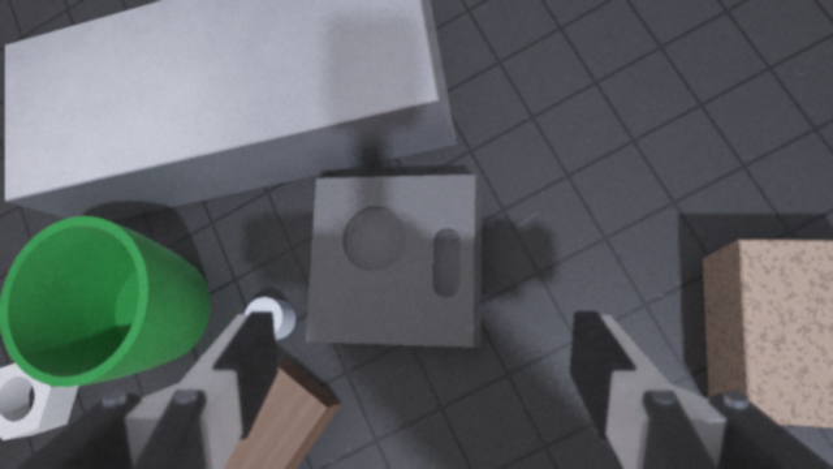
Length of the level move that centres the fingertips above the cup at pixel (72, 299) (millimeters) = 179 mm
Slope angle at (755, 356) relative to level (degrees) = 1°
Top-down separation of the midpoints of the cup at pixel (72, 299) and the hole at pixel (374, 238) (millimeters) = 139 mm
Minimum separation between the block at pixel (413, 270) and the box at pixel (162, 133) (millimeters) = 15 mm
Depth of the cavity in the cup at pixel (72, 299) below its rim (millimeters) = 63 mm
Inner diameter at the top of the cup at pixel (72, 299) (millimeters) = 70 mm
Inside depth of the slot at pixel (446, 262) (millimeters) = 7 mm
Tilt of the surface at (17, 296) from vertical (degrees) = 3°
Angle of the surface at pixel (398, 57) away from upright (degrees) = 90°
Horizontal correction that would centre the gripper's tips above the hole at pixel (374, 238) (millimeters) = 66 mm
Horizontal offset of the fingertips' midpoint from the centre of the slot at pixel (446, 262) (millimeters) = 38 mm
